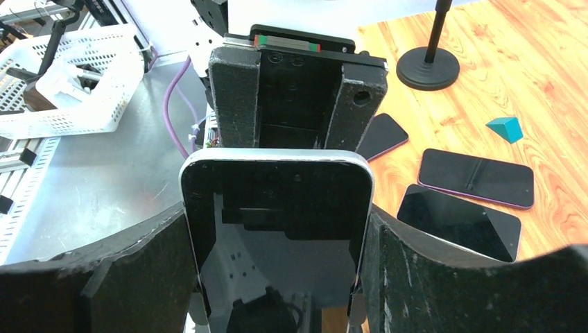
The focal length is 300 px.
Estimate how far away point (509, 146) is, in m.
0.453
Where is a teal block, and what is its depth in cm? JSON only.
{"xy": [505, 125], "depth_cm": 45.2}
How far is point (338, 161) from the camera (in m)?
0.100
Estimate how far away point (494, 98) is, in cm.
50.9
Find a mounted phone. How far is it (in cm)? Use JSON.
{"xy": [278, 201], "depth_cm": 10.8}
